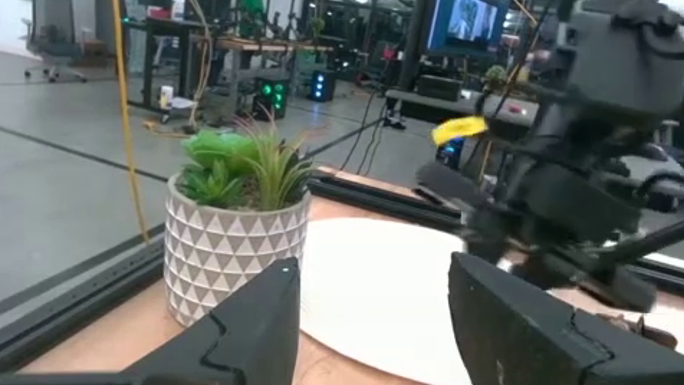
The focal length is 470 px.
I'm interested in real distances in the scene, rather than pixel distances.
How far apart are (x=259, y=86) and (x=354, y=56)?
116.8 cm

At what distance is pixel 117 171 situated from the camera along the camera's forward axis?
9.966 ft

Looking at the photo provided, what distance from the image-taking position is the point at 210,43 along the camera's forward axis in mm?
4566

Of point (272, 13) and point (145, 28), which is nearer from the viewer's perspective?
point (145, 28)

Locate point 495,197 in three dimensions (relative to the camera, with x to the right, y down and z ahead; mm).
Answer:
(115, 4, 355)

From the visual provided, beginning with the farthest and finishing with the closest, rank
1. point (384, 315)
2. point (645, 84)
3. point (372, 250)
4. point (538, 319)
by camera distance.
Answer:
point (372, 250)
point (384, 315)
point (645, 84)
point (538, 319)

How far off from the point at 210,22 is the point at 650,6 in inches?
190.77

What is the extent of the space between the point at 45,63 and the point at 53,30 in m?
0.62

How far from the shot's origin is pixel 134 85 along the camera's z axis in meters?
4.95

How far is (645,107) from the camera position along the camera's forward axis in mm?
271

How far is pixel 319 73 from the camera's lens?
5.16m

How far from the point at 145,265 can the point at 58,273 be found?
171.6 cm

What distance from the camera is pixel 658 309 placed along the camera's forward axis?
0.63 meters

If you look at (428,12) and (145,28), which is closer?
(428,12)

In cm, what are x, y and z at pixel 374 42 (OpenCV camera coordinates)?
(35.3, -166.3, 515.1)

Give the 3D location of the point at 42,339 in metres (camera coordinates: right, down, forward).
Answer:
(-0.239, 0.117, 0.362)

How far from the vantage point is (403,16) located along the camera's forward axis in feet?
16.53

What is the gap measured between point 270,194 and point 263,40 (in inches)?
182.61

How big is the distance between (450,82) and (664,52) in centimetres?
108.1

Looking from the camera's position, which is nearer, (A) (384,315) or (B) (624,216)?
(B) (624,216)

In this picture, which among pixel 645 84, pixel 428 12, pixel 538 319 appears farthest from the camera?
pixel 428 12

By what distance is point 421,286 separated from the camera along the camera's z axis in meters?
0.57

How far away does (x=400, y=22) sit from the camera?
5056mm
